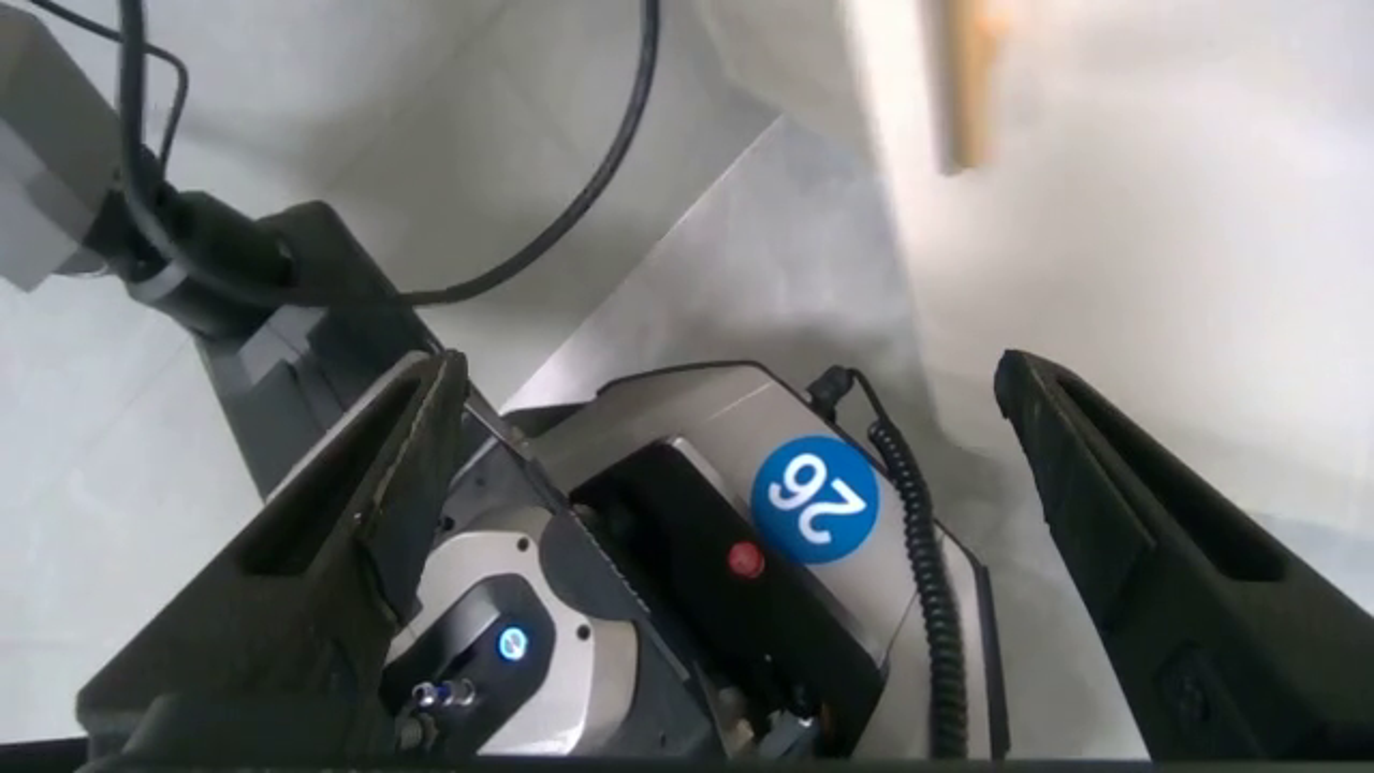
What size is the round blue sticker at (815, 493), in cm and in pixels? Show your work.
Real size ≈ 9.4 cm
Endpoints: (815, 436), (815, 563)
Size in pixels = 563 - 436 = 127 px
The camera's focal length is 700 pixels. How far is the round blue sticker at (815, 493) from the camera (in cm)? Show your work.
Depth = focal length · real size / size in pixels = 700 · 9.4 / 127 = 51.8 cm
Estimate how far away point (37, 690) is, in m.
0.756
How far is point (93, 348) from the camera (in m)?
0.592
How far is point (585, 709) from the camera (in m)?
0.351
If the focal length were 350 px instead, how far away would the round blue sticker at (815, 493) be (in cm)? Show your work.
Depth = focal length · real size / size in pixels = 350 · 9.4 / 127 = 25.9 cm
